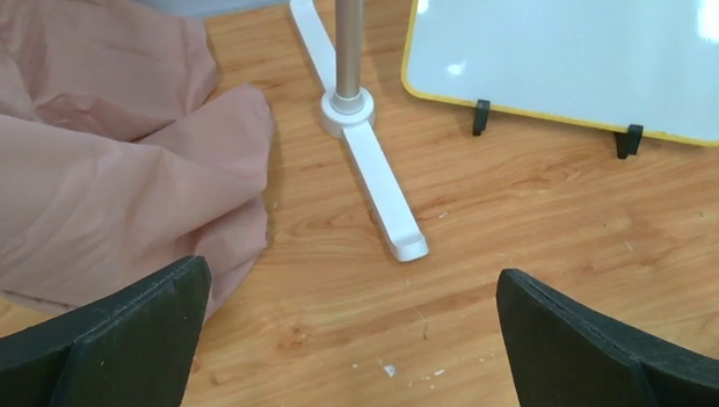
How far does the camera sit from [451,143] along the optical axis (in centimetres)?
53.9

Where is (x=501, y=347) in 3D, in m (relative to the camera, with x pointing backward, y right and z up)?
(-0.428, 0.122, -0.123)

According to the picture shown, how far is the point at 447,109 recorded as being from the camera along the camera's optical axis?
1.848 feet

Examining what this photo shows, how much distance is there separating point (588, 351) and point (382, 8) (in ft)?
2.047

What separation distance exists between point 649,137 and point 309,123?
37.5cm

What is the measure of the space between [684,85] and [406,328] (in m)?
0.366

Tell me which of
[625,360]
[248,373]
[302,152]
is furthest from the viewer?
[302,152]

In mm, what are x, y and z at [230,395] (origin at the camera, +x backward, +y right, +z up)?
(-401, -105, -156)

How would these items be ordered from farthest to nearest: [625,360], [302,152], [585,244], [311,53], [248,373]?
[311,53], [302,152], [585,244], [248,373], [625,360]

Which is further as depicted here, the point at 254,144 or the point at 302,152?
the point at 302,152

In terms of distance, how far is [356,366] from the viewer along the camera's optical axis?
0.416 m

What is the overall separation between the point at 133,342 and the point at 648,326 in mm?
463

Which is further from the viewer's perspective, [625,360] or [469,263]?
[469,263]

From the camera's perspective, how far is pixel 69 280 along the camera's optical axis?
23.4 centimetres

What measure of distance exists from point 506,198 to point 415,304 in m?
0.149

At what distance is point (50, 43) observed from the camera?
503 mm

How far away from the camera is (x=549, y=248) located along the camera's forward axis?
1.568ft

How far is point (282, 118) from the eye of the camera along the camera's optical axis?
0.551 meters

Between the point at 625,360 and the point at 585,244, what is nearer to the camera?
the point at 625,360

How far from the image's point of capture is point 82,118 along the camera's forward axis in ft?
1.570

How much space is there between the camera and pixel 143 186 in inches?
11.33

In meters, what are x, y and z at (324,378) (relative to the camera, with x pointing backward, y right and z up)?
(-0.410, -0.029, -0.145)

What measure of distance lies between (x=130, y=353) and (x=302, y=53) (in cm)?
54.6
